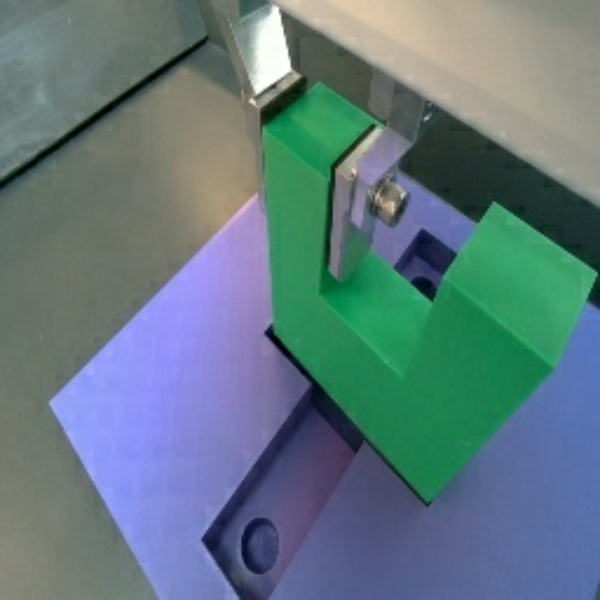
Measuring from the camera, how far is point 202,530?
162 millimetres

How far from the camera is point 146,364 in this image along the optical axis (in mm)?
198

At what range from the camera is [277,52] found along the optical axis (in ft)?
0.411

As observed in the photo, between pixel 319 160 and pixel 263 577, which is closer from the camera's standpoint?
pixel 319 160

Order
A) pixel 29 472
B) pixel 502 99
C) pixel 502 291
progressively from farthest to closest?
pixel 29 472, pixel 502 291, pixel 502 99

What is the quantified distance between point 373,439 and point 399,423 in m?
0.026

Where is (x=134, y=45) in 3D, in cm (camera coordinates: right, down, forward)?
(-17.3, -20.8, 39.6)

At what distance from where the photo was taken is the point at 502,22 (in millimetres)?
60

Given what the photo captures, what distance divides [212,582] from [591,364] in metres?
0.205

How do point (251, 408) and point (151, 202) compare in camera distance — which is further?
point (151, 202)

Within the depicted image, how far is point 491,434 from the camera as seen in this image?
111 millimetres

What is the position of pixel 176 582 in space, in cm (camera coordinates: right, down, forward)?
(-4.9, 9.0, 15.4)

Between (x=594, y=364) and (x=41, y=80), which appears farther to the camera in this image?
(x=41, y=80)

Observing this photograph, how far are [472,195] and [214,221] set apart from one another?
8.75 inches

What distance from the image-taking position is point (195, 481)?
0.171 meters

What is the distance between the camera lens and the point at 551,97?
6.0cm

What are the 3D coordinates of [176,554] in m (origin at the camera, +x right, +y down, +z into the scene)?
(-0.051, 0.083, 0.158)

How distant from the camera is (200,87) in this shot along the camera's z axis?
1.307 feet

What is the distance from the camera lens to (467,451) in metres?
0.123

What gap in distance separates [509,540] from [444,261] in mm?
123

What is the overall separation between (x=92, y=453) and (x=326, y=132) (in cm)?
15.8

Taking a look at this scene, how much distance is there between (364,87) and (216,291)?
0.209m

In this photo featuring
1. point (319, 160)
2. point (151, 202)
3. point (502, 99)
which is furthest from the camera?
point (151, 202)
